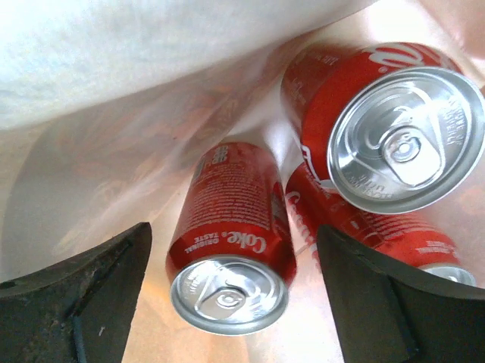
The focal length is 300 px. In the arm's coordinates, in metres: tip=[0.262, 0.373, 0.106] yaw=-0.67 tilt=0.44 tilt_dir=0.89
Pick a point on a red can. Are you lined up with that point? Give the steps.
Red can: pixel (231, 262)
Where the gripper would land: (234, 224)
Error right in the image ~ -0.001 m
Error up in the image ~ 0.004 m
Image right, in the arm's axes = (cos(yaw), sin(yaw)) = (cos(-0.67), sin(-0.67)) = (0.784, -0.621)
Image up, in the arm's axes = (-sin(yaw), cos(yaw)) = (0.621, 0.784)
Move = error right * image right + error up * image up = -0.001 * (0.784, -0.621) + 0.004 * (0.621, 0.784) = (0.002, 0.004) m
New position = tip + move = (0.262, 0.373) + (0.002, 0.004) = (0.264, 0.377) m
Length of the move = sqrt(0.002**2 + 0.004**2) = 0.004 m
Lined up (within 0.02 m)? 0.004 < 0.02, so yes
